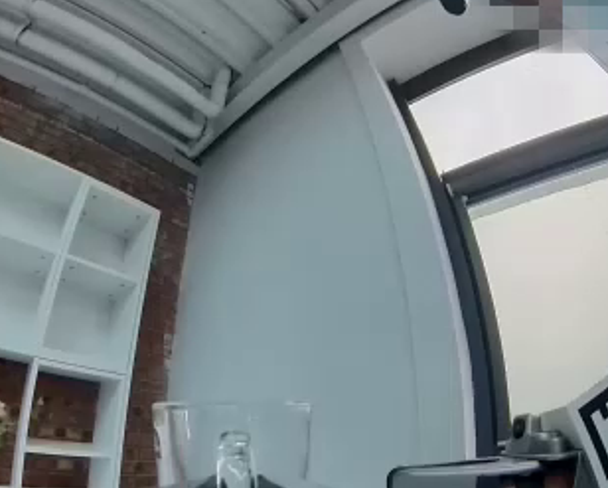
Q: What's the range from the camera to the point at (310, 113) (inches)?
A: 54.0 in
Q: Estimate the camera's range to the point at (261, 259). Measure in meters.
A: 1.116 m
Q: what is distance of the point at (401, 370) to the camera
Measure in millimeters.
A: 639 mm
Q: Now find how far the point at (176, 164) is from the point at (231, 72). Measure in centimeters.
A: 66.1 cm
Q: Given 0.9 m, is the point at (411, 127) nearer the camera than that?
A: no
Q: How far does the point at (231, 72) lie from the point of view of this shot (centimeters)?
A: 177.4 cm
